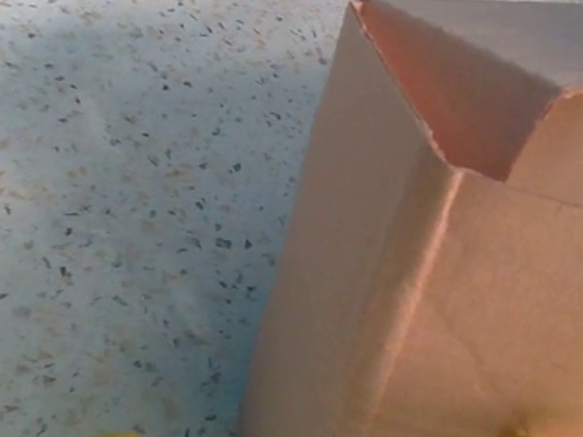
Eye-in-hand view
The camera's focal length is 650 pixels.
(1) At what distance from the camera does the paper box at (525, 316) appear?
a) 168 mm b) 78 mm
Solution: b) 78 mm
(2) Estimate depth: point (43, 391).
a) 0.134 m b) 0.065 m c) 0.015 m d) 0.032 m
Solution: a) 0.134 m
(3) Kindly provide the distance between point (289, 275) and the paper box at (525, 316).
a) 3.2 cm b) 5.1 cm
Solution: b) 5.1 cm
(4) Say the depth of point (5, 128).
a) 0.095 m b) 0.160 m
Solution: b) 0.160 m
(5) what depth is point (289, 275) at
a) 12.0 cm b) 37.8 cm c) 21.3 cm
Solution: a) 12.0 cm
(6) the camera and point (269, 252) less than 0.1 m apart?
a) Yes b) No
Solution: b) No
